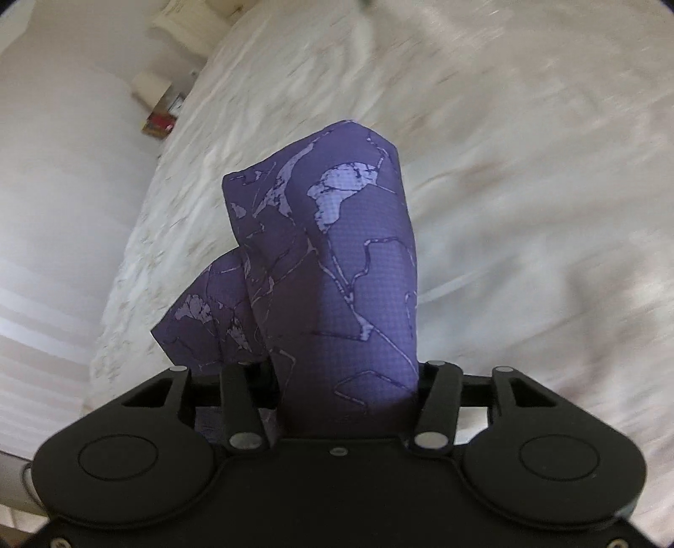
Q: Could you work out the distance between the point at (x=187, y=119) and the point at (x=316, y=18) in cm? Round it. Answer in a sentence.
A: The point at (x=316, y=18) lies at a distance from the point at (x=187, y=119) of about 51 centimetres.
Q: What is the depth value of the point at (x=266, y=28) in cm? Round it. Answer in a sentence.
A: The photo places the point at (x=266, y=28) at a depth of 72 centimetres.
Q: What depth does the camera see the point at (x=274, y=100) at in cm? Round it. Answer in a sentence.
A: The z-distance from the camera to the point at (x=274, y=100) is 46 centimetres.
